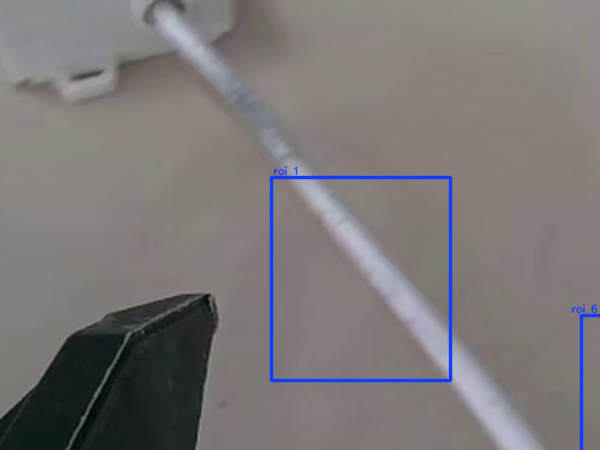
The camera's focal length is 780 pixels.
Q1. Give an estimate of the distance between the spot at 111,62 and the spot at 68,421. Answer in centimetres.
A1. 15.5 cm

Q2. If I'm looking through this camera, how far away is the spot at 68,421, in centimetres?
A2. The camera is 6.7 cm from the spot at 68,421.

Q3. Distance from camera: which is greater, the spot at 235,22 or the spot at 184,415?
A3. The spot at 235,22, I'd say.

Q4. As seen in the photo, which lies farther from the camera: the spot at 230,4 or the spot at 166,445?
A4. That's the spot at 230,4.

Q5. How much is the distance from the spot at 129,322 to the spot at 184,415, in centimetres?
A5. It's about 1.6 cm.

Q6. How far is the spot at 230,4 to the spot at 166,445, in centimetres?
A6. They're about 14.8 cm apart.

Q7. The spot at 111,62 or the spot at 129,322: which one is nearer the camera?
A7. The spot at 129,322 sits closer.

